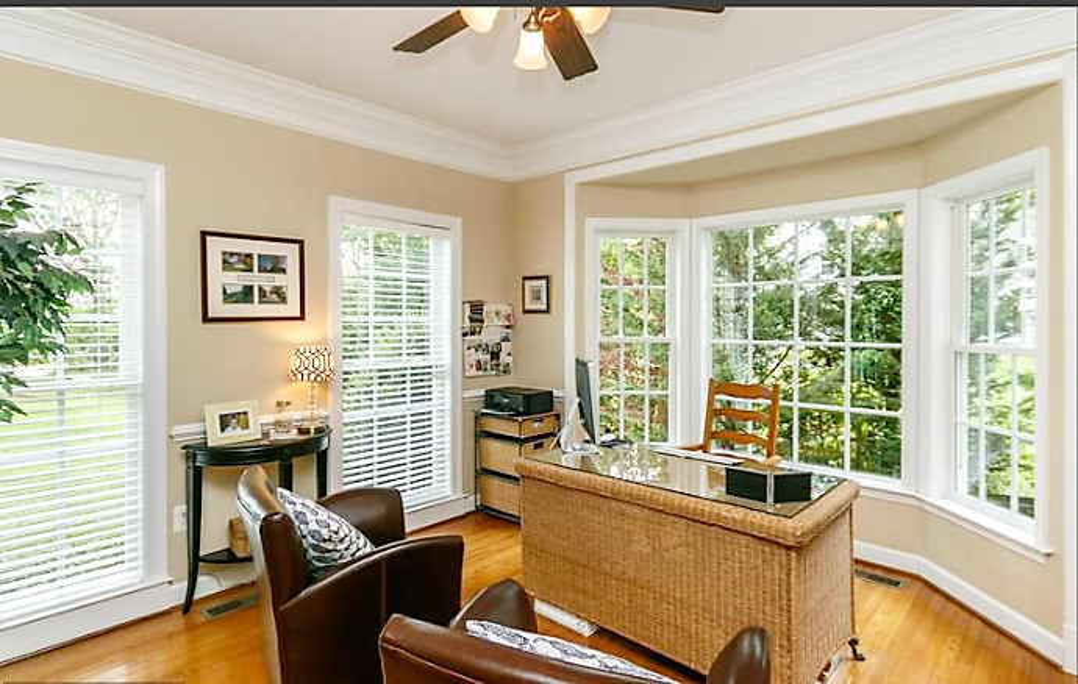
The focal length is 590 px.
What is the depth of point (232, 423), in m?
3.12
